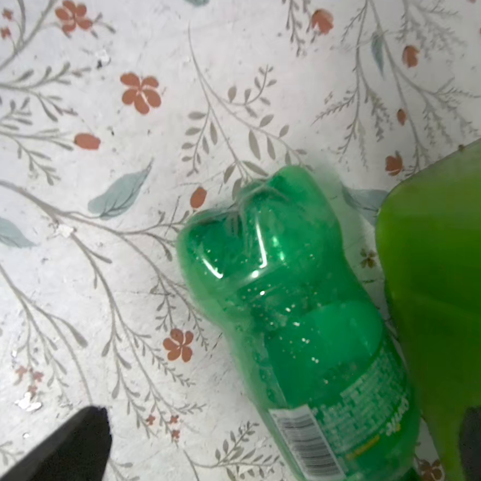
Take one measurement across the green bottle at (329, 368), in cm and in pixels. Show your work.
Real span ≈ 5.5 cm
Opposite edges: (256, 406), (391, 336)
Span in the image = √((391 − 256)² + (406 − 336)²) = 152 px
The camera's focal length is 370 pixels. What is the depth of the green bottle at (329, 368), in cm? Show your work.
Depth = focal length × real span ÷ span in the image = 370 × 5.5 ÷ 152 = 13.4 cm
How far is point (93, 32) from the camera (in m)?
0.151
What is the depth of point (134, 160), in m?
0.157
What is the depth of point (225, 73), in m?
0.169
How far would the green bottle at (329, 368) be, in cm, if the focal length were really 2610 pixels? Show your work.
Depth = focal length × real span ÷ span in the image = 2610 × 5.5 ÷ 152 = 94.4 cm
